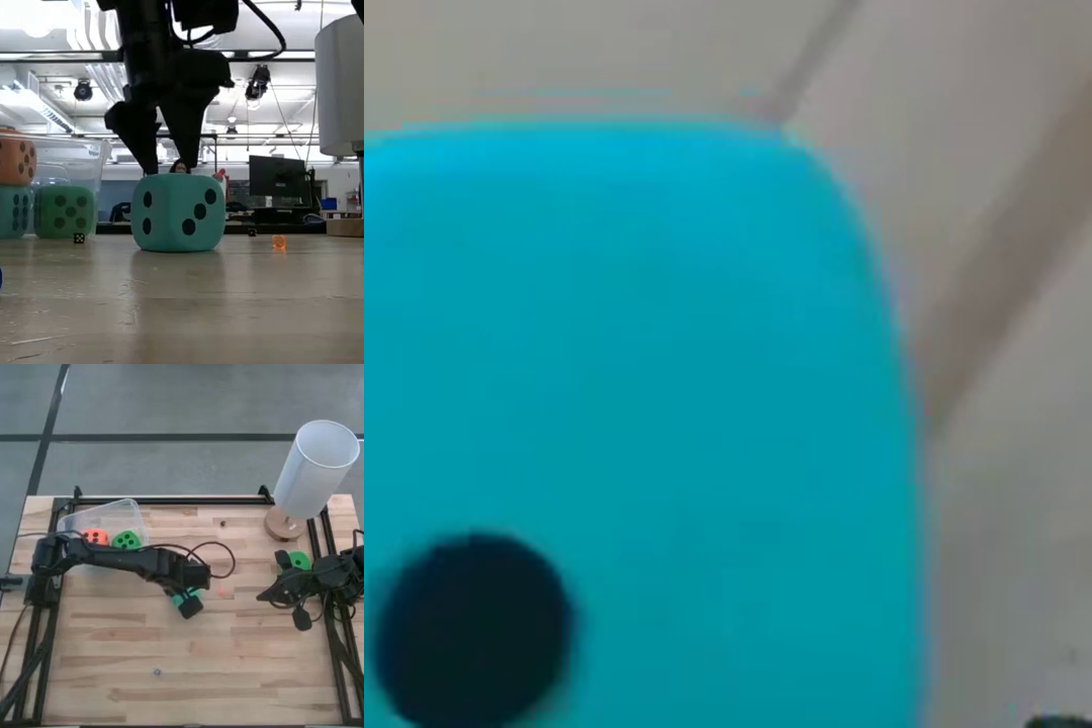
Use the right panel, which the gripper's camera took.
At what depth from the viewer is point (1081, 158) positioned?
0.206m

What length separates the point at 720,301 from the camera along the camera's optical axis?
111 millimetres

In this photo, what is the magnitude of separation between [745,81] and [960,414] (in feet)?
0.179

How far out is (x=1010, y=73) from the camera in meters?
0.203

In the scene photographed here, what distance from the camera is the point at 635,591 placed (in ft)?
0.362

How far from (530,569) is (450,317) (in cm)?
2.1

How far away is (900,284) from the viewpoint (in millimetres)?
200

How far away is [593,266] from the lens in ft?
0.357

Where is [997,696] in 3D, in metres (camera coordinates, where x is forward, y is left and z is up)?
(0.204, -0.037, -0.048)

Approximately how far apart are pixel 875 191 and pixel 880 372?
0.277 ft

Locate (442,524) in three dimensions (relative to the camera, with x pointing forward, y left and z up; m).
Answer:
(0.107, 0.023, -0.013)

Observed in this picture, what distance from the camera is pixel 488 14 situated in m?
0.186

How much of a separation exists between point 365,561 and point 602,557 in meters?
0.019

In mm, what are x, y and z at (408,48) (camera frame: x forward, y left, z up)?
(183, 43, 42)

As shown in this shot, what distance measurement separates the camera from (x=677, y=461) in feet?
0.363

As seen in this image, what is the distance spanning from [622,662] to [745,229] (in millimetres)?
36

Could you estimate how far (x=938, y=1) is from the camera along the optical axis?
0.200 meters
